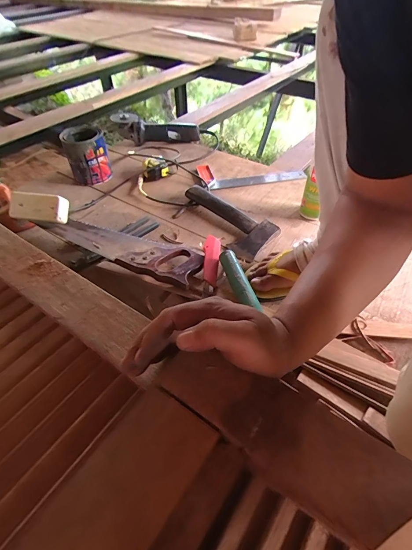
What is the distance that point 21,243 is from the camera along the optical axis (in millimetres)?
439

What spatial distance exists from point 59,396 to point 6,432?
0.050 metres

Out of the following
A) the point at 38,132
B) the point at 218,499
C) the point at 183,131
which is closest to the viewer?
the point at 218,499

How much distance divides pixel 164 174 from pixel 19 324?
2.048 feet

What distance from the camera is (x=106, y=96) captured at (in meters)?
1.362

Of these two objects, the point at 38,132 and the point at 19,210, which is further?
the point at 38,132

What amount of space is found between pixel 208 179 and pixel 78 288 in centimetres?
58.7

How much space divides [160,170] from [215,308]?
0.688 metres

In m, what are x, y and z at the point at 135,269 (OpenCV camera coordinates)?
(-0.136, -0.010, 0.594)

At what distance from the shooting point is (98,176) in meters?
0.858

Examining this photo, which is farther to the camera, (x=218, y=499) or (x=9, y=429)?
(x=9, y=429)

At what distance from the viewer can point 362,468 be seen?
0.710 feet

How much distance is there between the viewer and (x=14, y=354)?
0.333m

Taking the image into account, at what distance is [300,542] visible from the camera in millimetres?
225

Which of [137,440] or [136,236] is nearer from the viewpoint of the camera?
[137,440]

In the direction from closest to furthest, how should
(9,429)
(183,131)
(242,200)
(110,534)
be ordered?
(110,534) → (9,429) → (242,200) → (183,131)

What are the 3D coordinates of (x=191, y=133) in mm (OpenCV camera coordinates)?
(-50, -477, 1035)

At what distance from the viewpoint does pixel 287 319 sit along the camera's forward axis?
288mm

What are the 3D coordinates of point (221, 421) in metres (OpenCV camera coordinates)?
(0.012, 0.114, 0.239)

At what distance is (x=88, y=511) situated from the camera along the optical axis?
0.662 feet

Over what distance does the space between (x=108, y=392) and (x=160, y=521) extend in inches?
5.02

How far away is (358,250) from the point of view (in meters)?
0.322

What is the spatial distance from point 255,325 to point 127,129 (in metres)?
0.966
